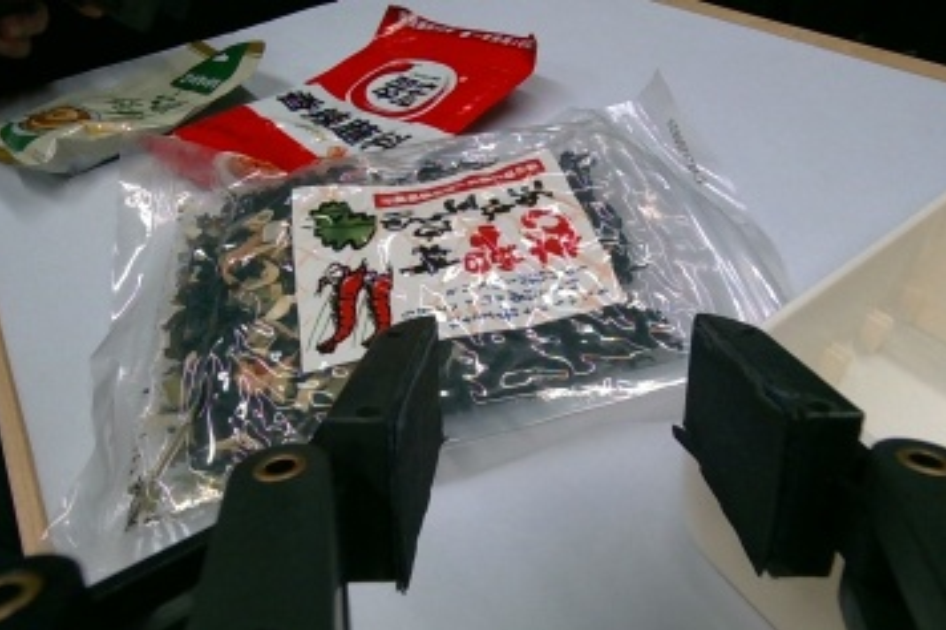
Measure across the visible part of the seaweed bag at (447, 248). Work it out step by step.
Actual span: about 27.6 cm
Opposite edges: (95, 367), (692, 167)
Span in the image = sqrt((692 - 95)^2 + (367 - 167)^2) = 630 px
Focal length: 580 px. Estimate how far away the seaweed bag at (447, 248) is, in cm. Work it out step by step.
Distance = focal length * actual span / span in the image = 580 * 27.6 / 630 = 25.4 cm
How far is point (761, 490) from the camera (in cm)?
7.6
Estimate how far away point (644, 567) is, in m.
0.167
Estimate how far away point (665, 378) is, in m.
0.204
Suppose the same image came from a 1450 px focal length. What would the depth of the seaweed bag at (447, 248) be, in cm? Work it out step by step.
Distance = focal length * actual span / span in the image = 1450 * 27.6 / 630 = 63.5 cm
